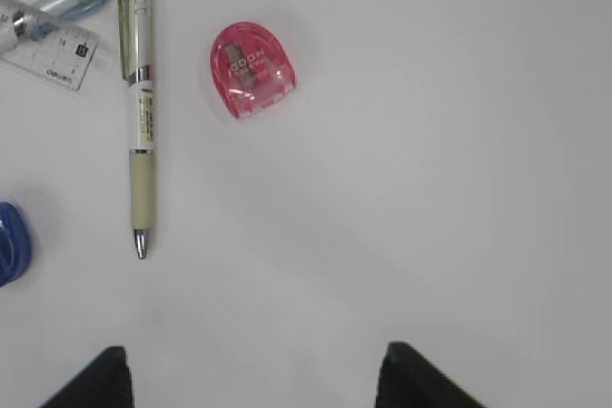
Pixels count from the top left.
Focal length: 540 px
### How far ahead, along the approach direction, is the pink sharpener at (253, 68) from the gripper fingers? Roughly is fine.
18 centimetres

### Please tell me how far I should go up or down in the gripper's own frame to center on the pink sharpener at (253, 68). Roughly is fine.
up: 4 centimetres

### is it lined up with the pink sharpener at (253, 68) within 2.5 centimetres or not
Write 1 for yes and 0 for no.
0

